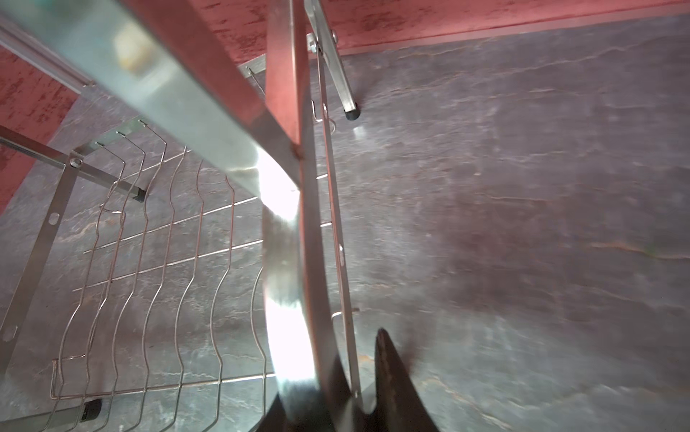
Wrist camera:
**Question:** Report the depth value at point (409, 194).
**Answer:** 21.4 centimeters or so.

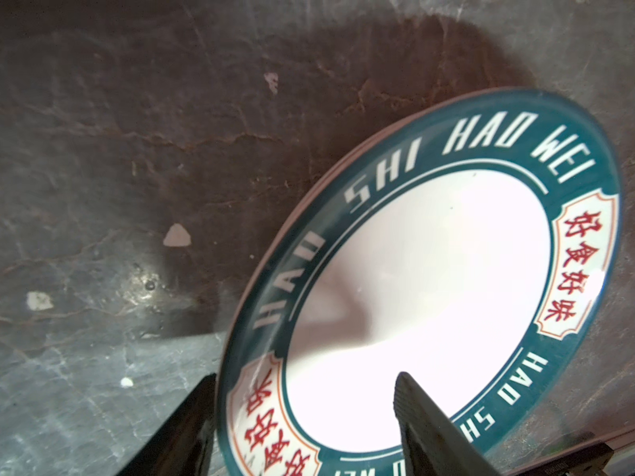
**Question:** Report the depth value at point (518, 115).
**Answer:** 8.8 centimeters or so.

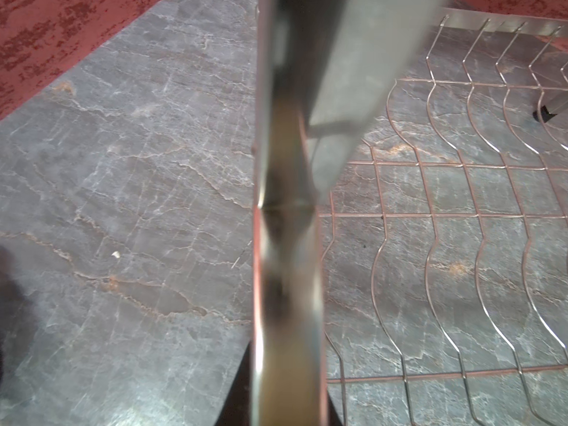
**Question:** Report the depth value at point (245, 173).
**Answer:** 21.5 centimeters or so.

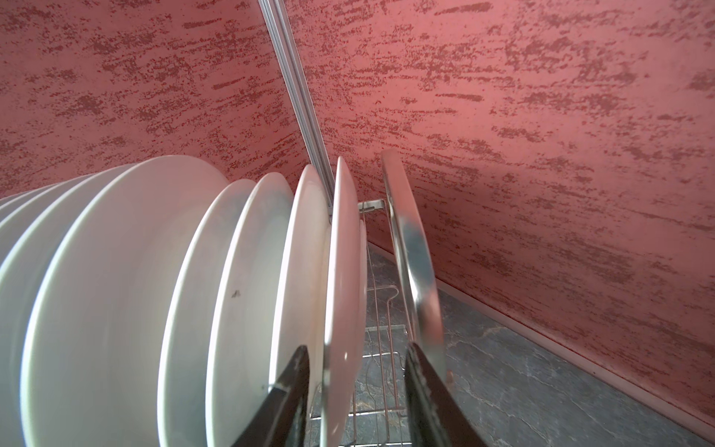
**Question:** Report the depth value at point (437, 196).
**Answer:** 45.3 centimeters or so.

